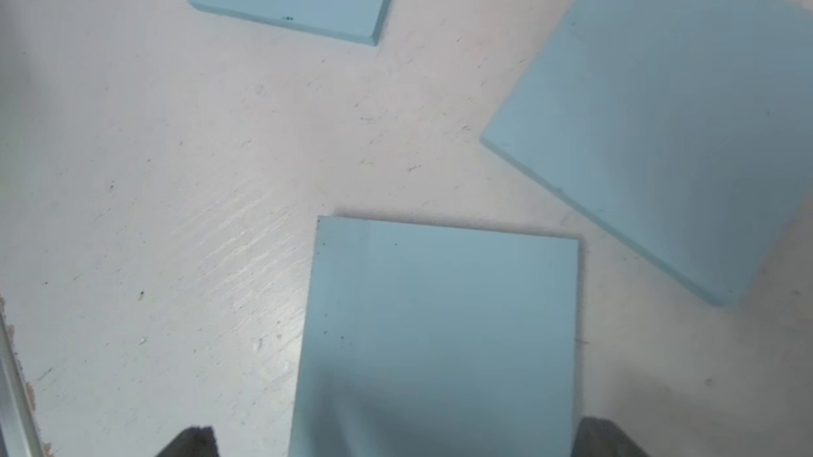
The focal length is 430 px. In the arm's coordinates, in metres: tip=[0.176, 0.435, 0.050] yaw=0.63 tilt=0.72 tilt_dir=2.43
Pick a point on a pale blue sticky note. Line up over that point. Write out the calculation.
Pale blue sticky note: at (437, 376)
Going straight down, the gripper lands at: (390, 405)
Gap right in the picture ≈ 0.013 m
Gap up in the picture ≈ 0.008 m
Picture right, in the arm's axes = (cos(yaw), sin(yaw)) = (cos(0.63), sin(0.63)) = (0.808, 0.589)
Picture up, in the arm's axes = (-sin(yaw), cos(yaw)) = (-0.589, 0.808)
Move = gap right × picture right + gap up × picture up = 0.013 × (0.808, 0.589) + 0.008 × (-0.589, 0.808) = (0.006, 0.014) m
New position = tip + move = (0.176, 0.435) + (0.006, 0.014) = (0.182, 0.449) m
Length of the move = √(0.006² + 0.014²) = 0.015 m
Lined up already (within 0.02 m)? 0.015 < 0.02, so yes
